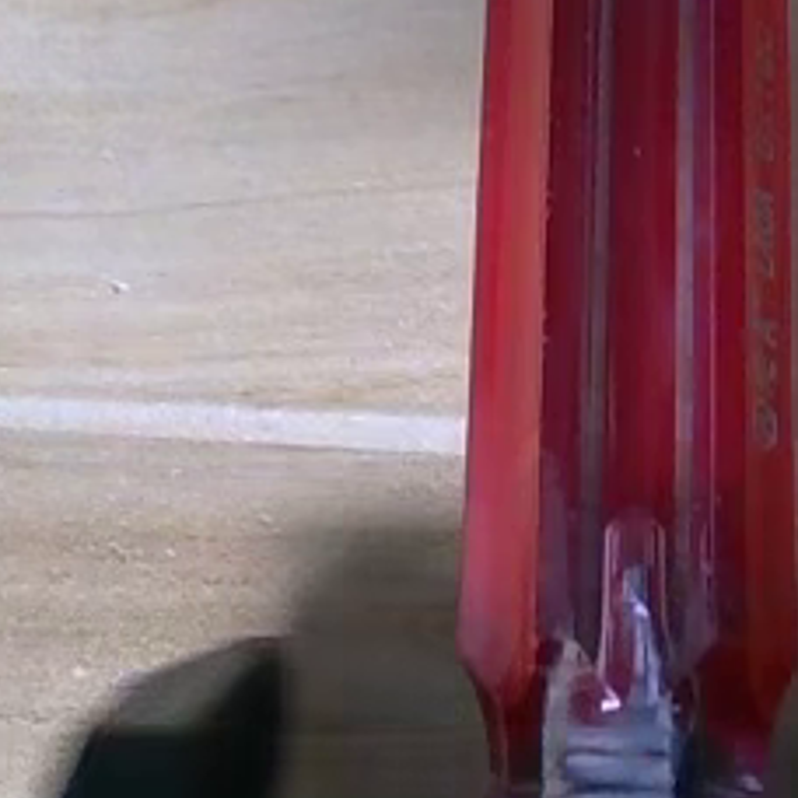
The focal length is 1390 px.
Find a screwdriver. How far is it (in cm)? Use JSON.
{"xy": [628, 470], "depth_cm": 9.5}
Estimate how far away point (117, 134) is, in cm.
13.0
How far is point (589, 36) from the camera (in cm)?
10.3
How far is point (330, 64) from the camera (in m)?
0.13
